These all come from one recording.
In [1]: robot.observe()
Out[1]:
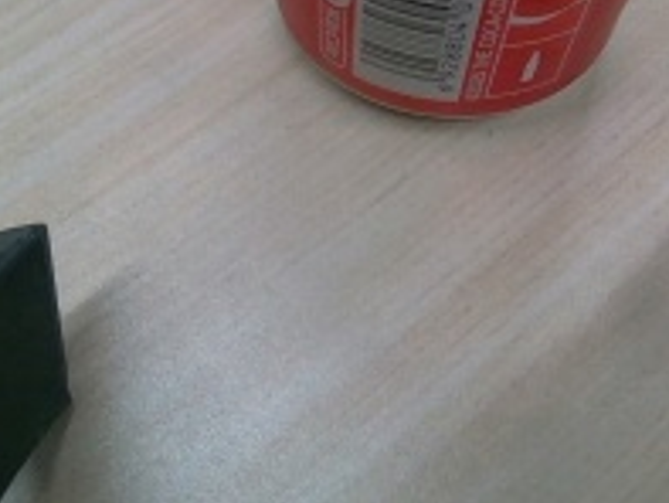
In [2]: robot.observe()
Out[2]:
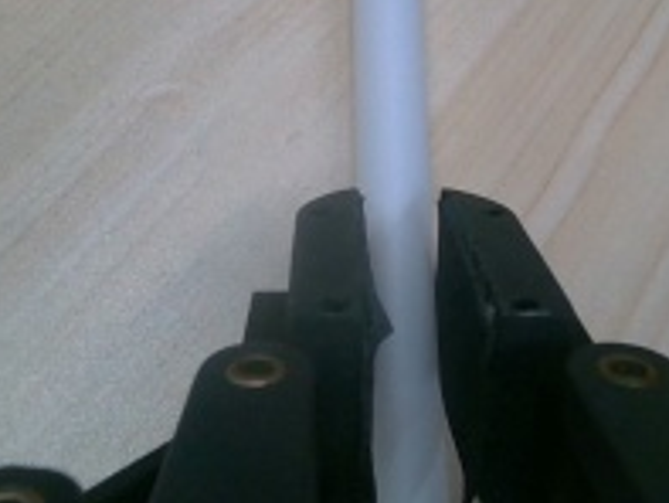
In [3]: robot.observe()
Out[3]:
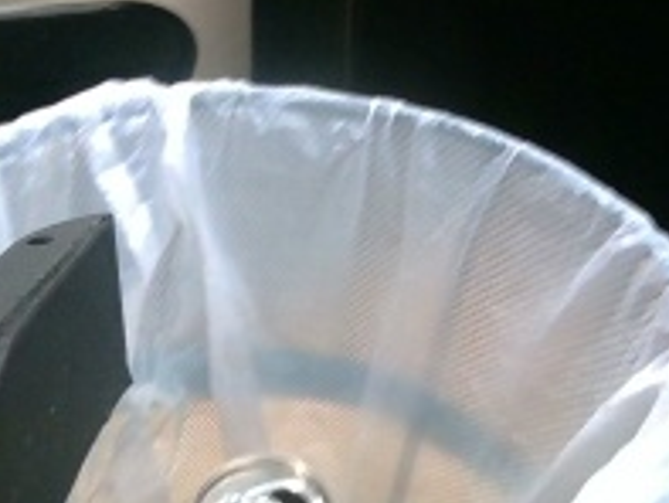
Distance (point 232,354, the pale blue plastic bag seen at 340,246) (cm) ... 7.6
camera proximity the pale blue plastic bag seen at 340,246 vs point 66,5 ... pale blue plastic bag seen at 340,246
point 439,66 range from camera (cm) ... 147.4
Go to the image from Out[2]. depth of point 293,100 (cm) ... 12.9
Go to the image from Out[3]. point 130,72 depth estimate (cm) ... 98.6
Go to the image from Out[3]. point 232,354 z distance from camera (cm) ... 34.8
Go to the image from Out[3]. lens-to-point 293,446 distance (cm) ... 38.8
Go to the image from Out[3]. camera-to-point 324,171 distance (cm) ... 30.8
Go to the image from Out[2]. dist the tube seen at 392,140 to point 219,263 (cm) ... 3.3
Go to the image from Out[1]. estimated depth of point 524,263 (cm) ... 10.7
